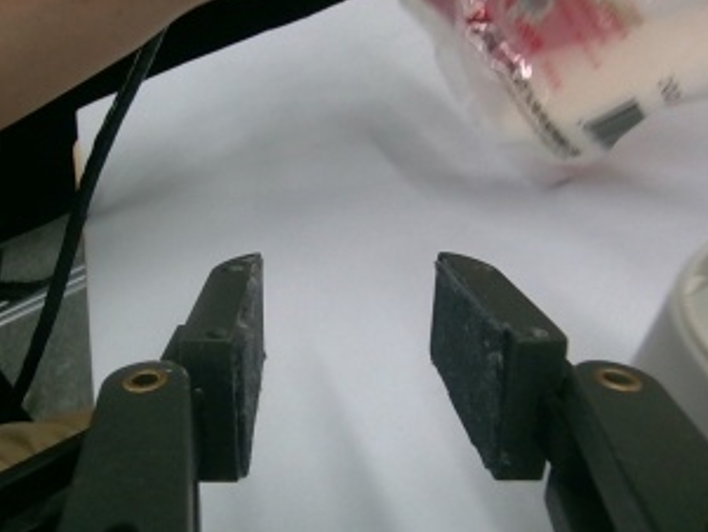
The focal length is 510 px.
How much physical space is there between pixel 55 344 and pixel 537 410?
4.295 ft

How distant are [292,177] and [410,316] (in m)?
0.129

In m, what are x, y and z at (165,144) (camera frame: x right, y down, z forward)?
(-0.142, -0.091, 0.374)

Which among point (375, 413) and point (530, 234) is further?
point (530, 234)

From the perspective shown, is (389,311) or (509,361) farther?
(389,311)

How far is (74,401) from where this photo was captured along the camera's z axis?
40.41 inches

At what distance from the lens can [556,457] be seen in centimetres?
7.3

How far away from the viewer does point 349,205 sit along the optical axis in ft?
0.944

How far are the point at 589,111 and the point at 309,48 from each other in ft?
0.863

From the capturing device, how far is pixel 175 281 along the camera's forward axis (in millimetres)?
278

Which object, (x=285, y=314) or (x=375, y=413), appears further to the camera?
(x=285, y=314)

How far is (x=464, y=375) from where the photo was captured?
0.091 m

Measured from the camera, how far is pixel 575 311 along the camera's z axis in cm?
21.8

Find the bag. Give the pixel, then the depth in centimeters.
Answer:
(610,60), 22.3 centimeters

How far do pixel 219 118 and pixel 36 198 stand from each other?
1.155 meters

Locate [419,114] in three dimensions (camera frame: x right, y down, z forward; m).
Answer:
(0.041, -0.096, 0.329)

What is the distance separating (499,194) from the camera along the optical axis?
0.271m

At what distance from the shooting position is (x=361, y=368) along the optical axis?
22.0cm
